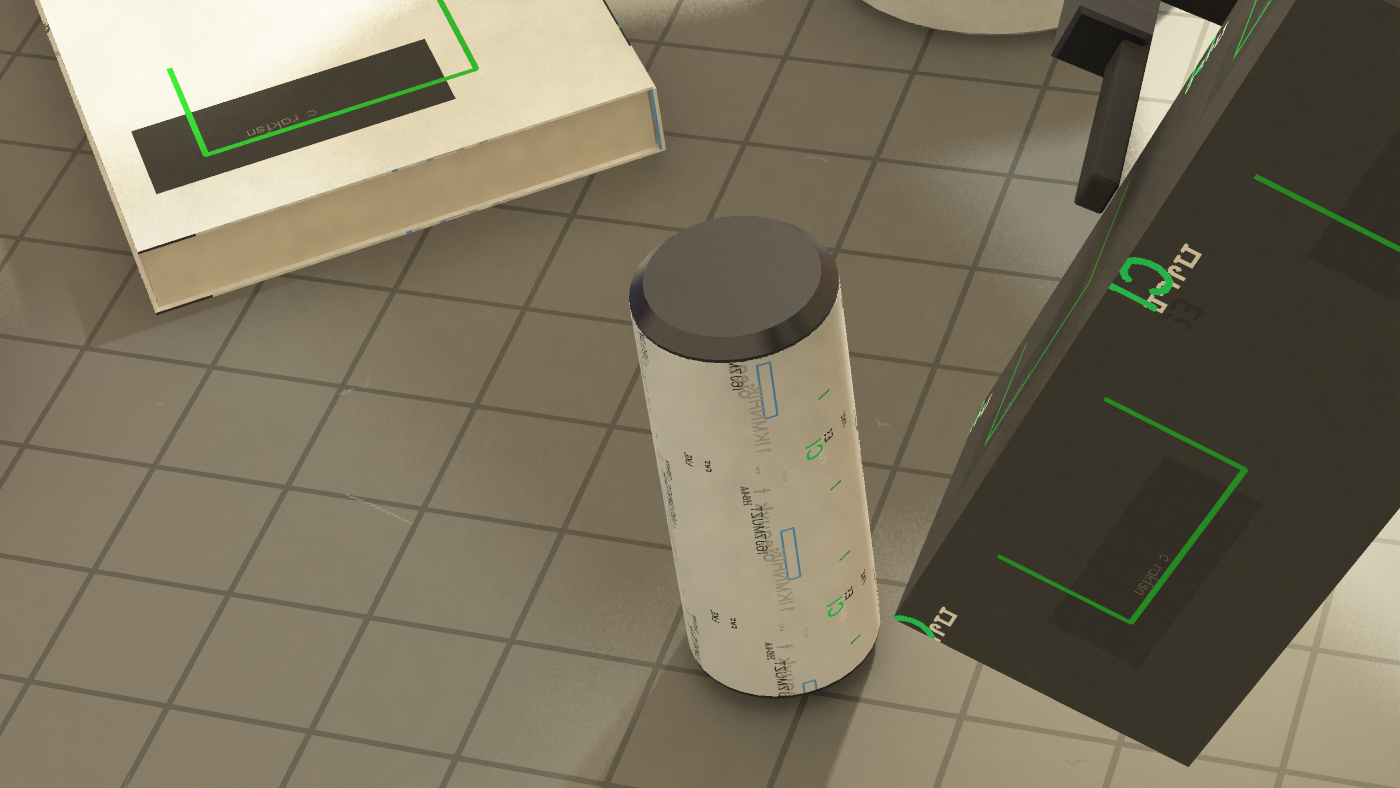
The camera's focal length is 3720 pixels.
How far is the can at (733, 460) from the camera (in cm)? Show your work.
Physical size ≈ 5.2 cm
Opposite edges: (659, 473), (858, 440)
Apparent size = sqrt((858 - 659)^2 + (473 - 440)^2) = 202 px
Depth = focal length * physical size / apparent size = 3720 * 5.2 / 202 = 95.8 cm
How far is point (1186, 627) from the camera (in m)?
0.765
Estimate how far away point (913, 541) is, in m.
1.043
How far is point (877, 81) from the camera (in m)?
1.190
